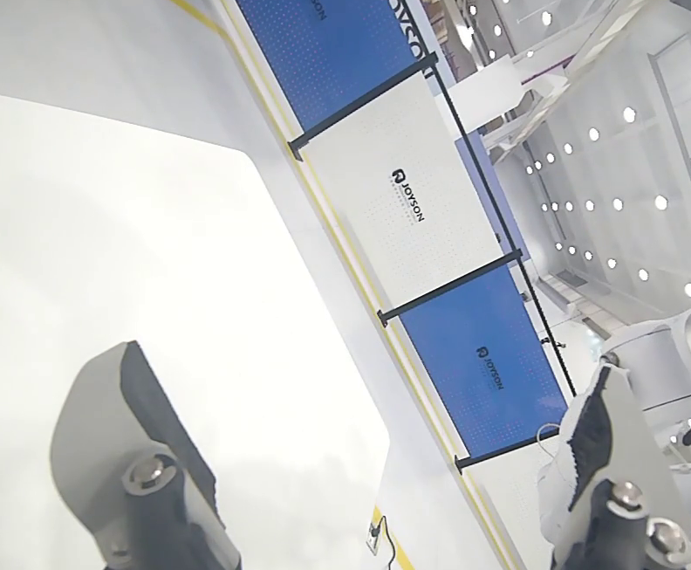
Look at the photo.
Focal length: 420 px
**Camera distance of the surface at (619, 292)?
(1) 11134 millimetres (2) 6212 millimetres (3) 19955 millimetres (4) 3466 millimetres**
2

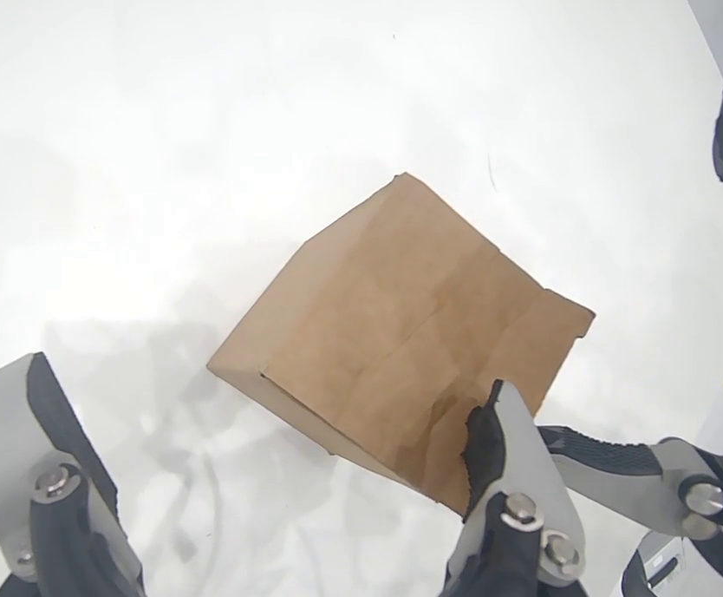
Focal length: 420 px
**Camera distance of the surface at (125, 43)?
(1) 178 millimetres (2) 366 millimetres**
1

